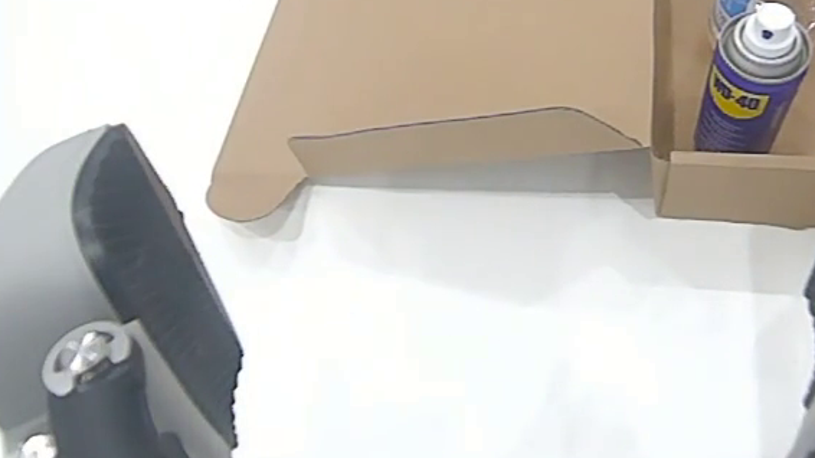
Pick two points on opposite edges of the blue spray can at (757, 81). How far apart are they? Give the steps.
Real span: about 4.1 cm
Edges: (711, 69), (796, 92)
Span in the image = sqrt((796 - 711)^2 + (92 - 69)^2) = 88 px
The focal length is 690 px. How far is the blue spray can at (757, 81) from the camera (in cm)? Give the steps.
Depth = focal length * real span / span in the image = 690 * 4.1 / 88 = 32.1 cm
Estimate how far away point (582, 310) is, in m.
0.366
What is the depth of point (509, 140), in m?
0.342
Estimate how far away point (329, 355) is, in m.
0.368
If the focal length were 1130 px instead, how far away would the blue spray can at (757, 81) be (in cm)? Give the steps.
Depth = focal length * real span / span in the image = 1130 * 4.1 / 88 = 52.6 cm
